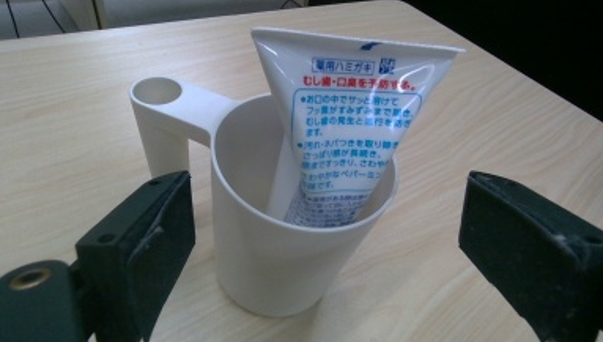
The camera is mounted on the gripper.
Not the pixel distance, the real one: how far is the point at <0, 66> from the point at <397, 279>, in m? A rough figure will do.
0.35 m
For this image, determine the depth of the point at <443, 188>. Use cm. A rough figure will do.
28 cm
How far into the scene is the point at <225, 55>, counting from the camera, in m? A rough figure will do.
0.35 m
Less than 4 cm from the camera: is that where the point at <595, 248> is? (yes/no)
no
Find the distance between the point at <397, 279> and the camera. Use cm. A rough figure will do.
22 cm
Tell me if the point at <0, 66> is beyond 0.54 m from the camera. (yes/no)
no
